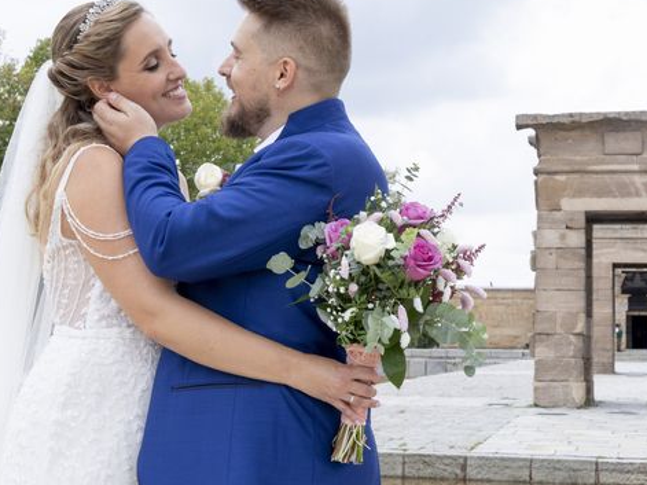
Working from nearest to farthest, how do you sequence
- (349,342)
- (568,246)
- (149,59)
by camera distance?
(349,342), (149,59), (568,246)

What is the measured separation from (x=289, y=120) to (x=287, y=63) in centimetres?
16

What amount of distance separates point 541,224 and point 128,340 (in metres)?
12.9

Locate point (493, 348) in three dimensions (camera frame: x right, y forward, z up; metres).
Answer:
(7.52, 46.43, -4.67)

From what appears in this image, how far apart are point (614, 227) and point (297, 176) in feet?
89.7

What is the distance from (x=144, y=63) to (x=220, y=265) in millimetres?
901

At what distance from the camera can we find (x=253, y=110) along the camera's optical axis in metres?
2.94

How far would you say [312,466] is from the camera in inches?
104

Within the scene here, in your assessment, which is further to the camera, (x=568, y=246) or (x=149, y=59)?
(x=568, y=246)

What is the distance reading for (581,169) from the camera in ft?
49.9

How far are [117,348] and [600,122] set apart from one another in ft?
43.0

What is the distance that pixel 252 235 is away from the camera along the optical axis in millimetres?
2575

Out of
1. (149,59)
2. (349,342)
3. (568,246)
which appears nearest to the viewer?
(349,342)

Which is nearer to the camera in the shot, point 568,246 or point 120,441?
point 120,441

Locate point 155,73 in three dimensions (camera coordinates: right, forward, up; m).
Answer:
(-0.51, 3.21, 0.51)

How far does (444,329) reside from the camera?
259cm

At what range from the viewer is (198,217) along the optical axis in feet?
8.35

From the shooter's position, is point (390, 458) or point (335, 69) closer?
point (335, 69)

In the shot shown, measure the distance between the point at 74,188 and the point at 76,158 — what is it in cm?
10

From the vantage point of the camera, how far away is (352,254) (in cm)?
251

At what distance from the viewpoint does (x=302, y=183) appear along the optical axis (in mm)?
2662

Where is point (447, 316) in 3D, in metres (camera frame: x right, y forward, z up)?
(0.31, 2.61, -0.18)

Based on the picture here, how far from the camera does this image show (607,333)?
30020mm
